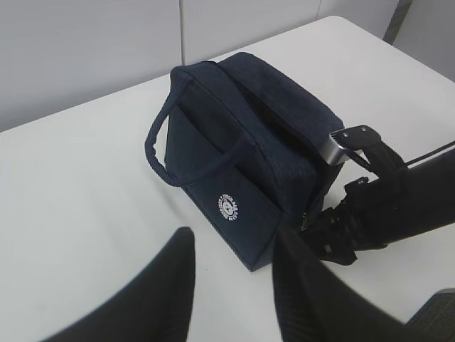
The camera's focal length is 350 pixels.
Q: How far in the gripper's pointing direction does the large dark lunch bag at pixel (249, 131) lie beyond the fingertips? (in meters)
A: Approximately 0.226 meters.
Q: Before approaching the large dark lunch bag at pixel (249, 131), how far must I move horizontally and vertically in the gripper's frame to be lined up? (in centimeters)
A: To center the large dark lunch bag at pixel (249, 131) on the tool axis, the gripper moves 1.7 centimeters right and 2.0 centimeters down.
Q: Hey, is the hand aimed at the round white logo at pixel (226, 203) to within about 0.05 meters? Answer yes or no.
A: No.
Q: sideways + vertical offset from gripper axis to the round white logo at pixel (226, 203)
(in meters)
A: The sideways and vertical offset from the gripper's axis to the round white logo at pixel (226, 203) is 0.006 meters left and 0.125 meters down.
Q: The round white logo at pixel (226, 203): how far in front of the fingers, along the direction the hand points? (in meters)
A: 0.275 meters more.
